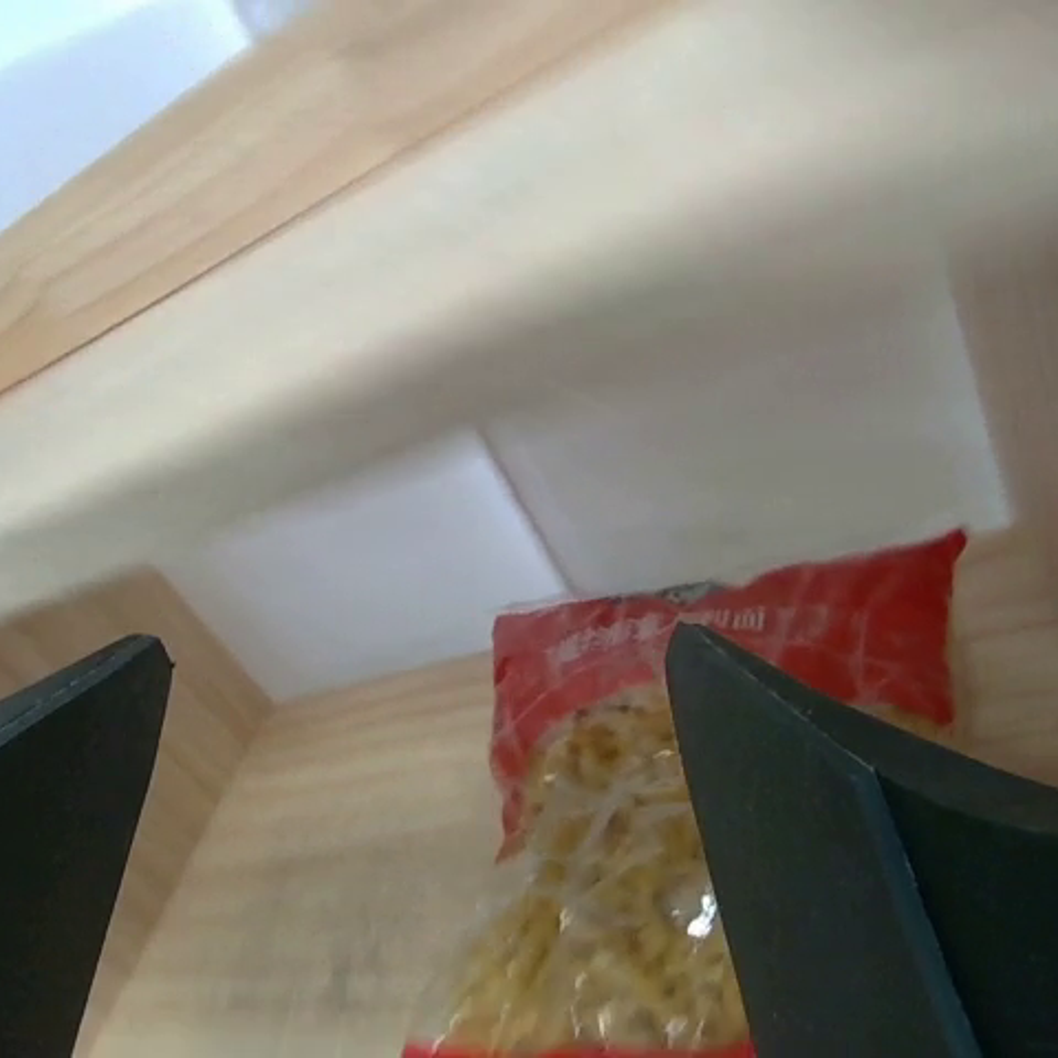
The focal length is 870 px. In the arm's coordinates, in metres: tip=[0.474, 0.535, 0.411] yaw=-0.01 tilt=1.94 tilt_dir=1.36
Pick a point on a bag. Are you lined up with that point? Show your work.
Bag: at (605, 959)
Going straight down, the gripper lands at: (414, 648)
Error right in the image ≈ -0.010 m, after correcting for the viewing angle (in raw pixels, the point is right of the landing spot)
Error up in the image ≈ 0.022 m, after correcting for the viewing angle (in raw pixels, the point is below the landing spot)
Image right, in the arm's axes = (cos(yaw), sin(yaw)) = (cos(-0.01), sin(-0.01)) = (1.000, -0.010)
Image up, in the arm's axes = (-sin(yaw), cos(yaw)) = (0.010, 1.000)
Move = error right × image right + error up × image up = -0.010 × (1.000, -0.010) + 0.022 × (0.010, 1.000) = (-0.010, 0.022) m
Target = tip + move = (0.474, 0.535) + (-0.010, 0.022) = (0.464, 0.557) m
Distance to move = √((-0.010)² + 0.022²) = 0.024 m
Lined up (within 0.02 m)? 0.024 ≥ 0.02, so no
